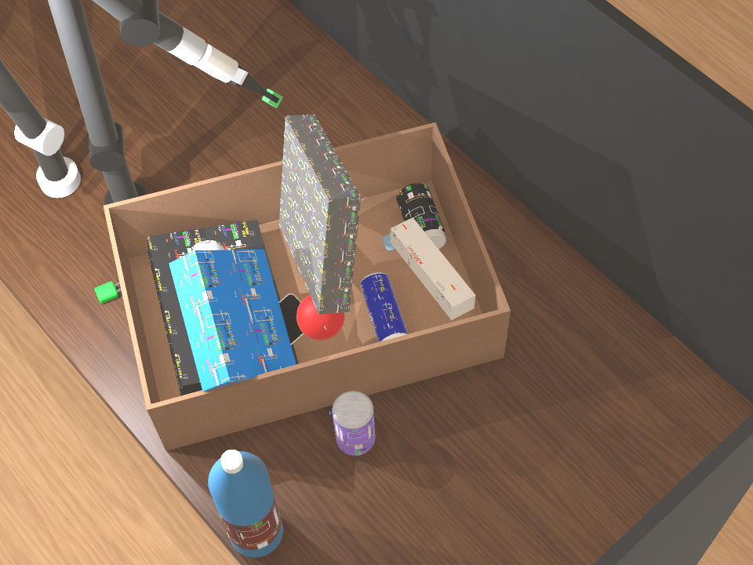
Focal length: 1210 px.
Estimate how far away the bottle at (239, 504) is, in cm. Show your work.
Real size: about 8.4 cm
Endpoints: (218, 512), (273, 493)
Size in the image = sqrt((273 - 218)^2 + (512 - 493)^2) = 58 px
Depth = focal length * real size / size in the image = 1210 * 8.4 / 58 = 175.2 cm
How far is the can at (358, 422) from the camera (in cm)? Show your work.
Real size: about 6.3 cm
Endpoints: (334, 424), (373, 422)
Size in the image = sqrt((373 - 334)^2 + (424 - 422)^2) = 39 px
Depth = focal length * real size / size in the image = 1210 * 6.3 / 39 = 195.5 cm
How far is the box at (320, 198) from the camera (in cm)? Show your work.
Real size: about 28.7 cm
Endpoints: (314, 303), (324, 131)
Size in the image = sqrt((324 - 314)^2 + (303 - 131)^2) = 172 px
Depth = focal length * real size / size in the image = 1210 * 28.7 / 172 = 201.9 cm
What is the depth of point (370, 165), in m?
2.195
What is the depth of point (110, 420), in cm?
302.5
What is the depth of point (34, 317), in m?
2.171
